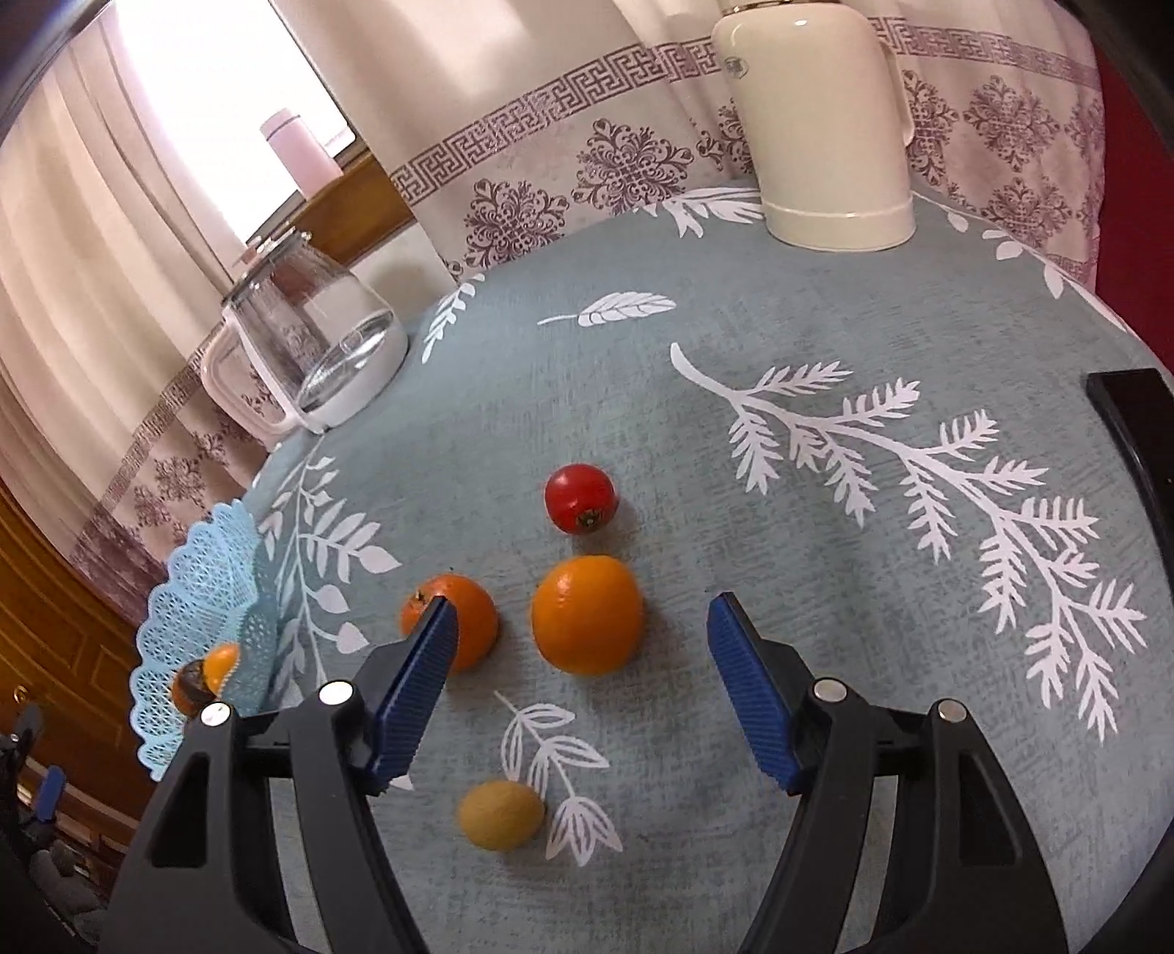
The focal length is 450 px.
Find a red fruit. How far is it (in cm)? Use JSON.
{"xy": [580, 497], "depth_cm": 17.8}
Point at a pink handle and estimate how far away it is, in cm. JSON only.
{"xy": [215, 376], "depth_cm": 30.8}
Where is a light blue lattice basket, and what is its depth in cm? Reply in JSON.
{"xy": [213, 588], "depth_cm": 27.9}
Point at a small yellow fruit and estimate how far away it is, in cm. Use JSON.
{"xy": [501, 815], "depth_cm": 11.1}
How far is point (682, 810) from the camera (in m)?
0.108
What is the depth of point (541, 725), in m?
0.145
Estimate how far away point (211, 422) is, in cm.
59.2
